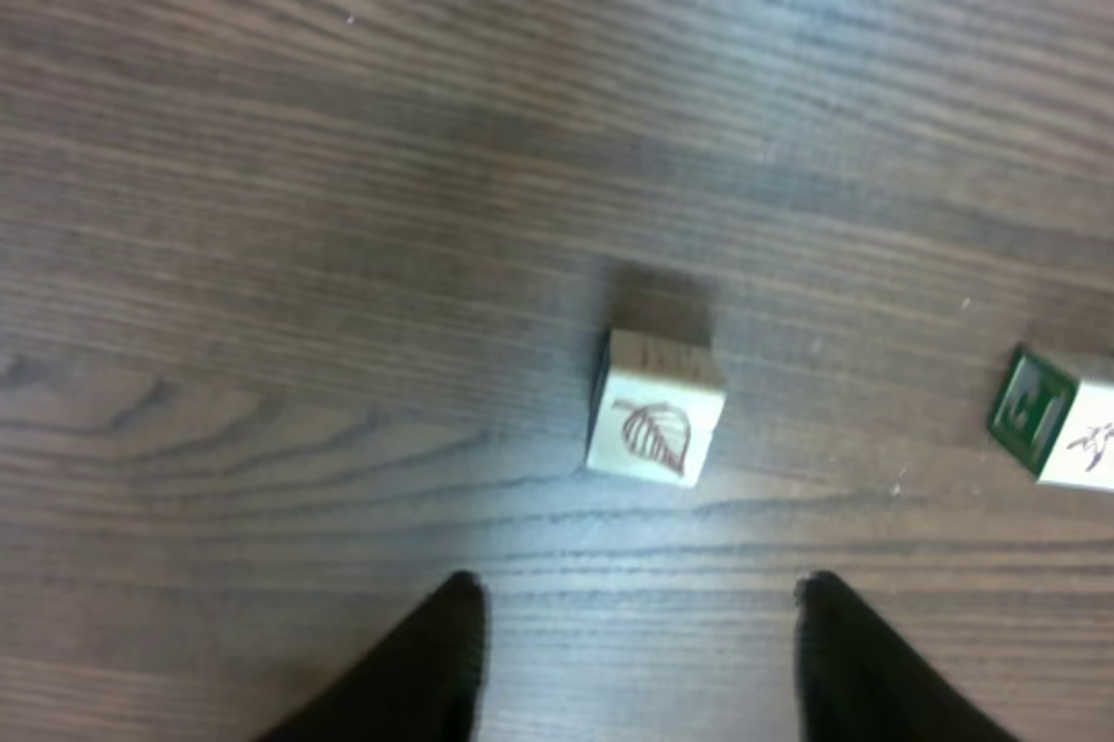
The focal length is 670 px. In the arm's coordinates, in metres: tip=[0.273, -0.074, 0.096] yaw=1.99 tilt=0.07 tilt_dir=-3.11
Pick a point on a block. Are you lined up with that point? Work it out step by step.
Block: at (661, 394)
Where the gripper would land: (622, 392)
Error right in the image ≈ 0.010 m
Error up in the image ≈ 0.000 m
Image right, in the arm's axes = (cos(yaw), sin(yaw)) = (cos(1.99), sin(1.99)) = (-0.407, 0.913)
Image up, in the arm's axes = (-sin(yaw), cos(yaw)) = (-0.913, -0.407)
Move = error right × image right + error up × image up = 0.010 × (-0.407, 0.913) + 0.000 × (-0.913, -0.407) = (-0.004, 0.009) m
New position = tip + move = (0.273, -0.074) + (-0.004, 0.009) = (0.269, -0.065) m
Length of the move = √((-0.004)² + 0.009²) = 0.010 m
Lined up (within 0.02 m)? 0.010 < 0.02, so yes
